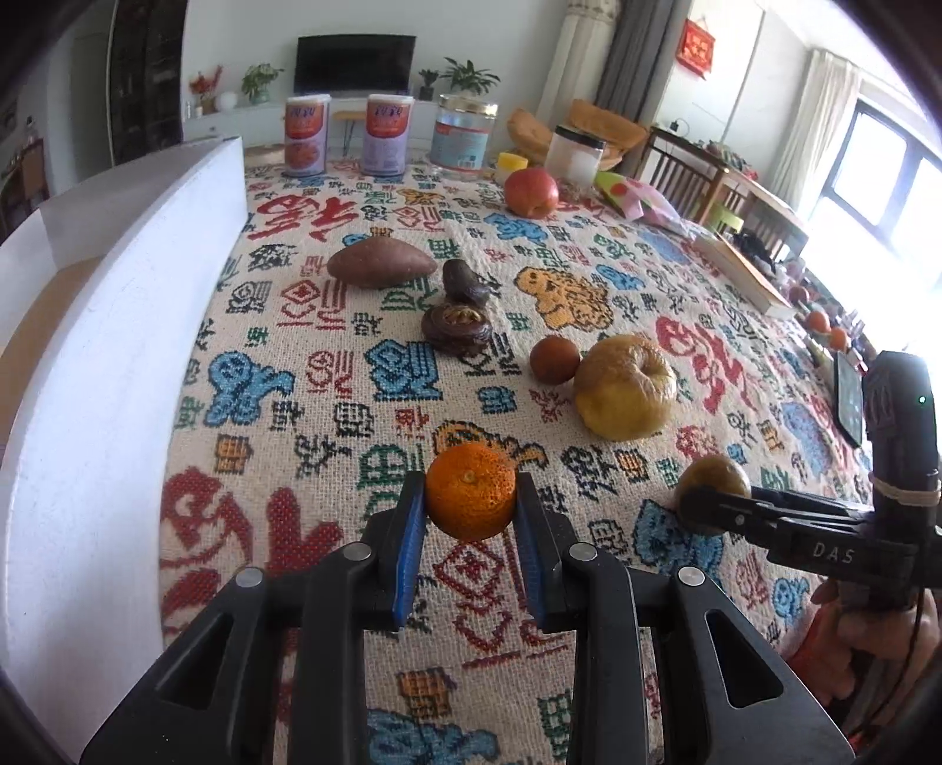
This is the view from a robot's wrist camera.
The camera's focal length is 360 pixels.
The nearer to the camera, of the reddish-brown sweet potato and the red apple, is the reddish-brown sweet potato.
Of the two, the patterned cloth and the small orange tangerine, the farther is the patterned cloth.
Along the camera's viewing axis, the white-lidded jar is 46 cm out.
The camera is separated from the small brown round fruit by 22 cm.
